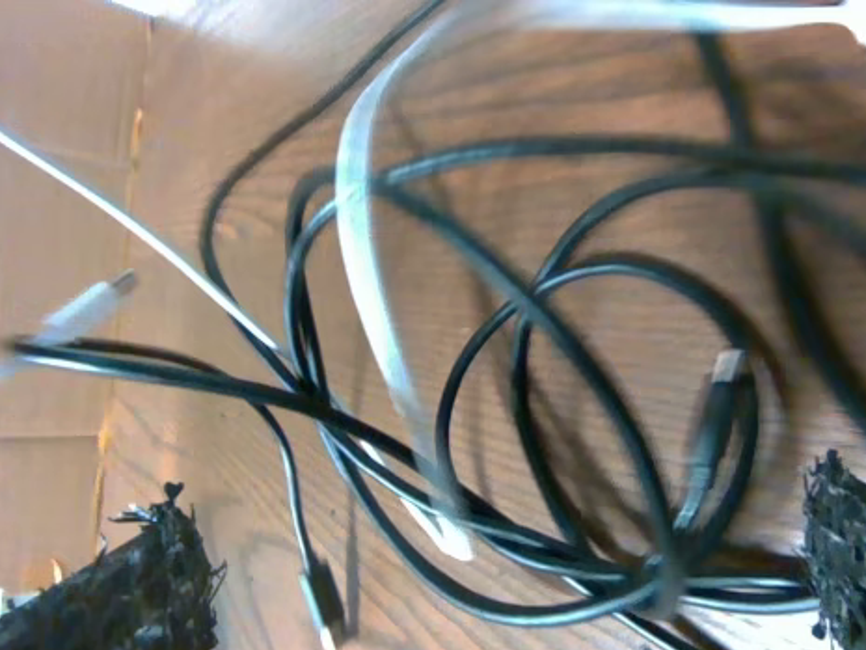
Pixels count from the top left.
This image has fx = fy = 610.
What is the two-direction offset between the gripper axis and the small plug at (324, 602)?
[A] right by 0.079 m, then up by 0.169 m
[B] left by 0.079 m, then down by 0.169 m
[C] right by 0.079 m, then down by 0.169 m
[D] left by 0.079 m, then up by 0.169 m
B
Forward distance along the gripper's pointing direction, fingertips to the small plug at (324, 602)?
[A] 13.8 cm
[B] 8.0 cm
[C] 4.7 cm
A
